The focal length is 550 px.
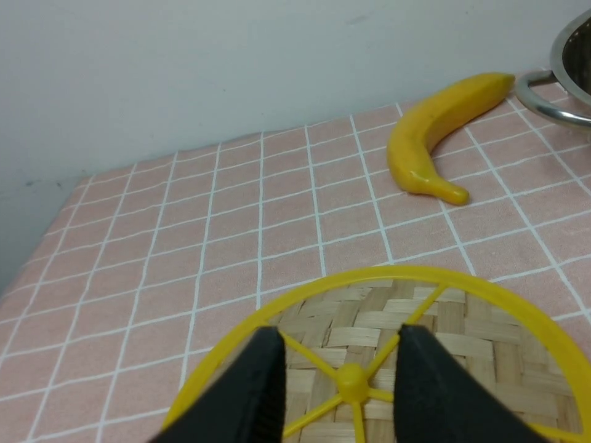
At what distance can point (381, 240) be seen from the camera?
372 millimetres

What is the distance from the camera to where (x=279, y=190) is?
45.5 cm

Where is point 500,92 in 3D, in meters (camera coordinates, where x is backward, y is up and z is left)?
(-0.474, 0.112, -0.178)

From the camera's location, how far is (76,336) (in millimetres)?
372

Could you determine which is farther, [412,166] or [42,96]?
[42,96]

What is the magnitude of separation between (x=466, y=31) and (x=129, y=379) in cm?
39.6

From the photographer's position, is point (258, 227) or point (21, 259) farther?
point (21, 259)

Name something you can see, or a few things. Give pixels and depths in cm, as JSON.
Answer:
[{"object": "yellow hub", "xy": [352, 383], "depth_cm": 25.0}]

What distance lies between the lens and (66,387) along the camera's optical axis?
1.104ft

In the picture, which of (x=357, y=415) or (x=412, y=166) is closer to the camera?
(x=357, y=415)

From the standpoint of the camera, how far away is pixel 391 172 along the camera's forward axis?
418mm

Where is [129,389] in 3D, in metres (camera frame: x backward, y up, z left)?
(-0.323, -0.096, 0.094)

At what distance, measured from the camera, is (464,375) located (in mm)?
91

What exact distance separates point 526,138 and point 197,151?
302mm

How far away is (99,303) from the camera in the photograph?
1.296 feet

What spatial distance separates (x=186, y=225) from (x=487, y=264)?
23.6 centimetres

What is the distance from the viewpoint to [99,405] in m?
0.318

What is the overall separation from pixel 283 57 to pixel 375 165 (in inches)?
5.41
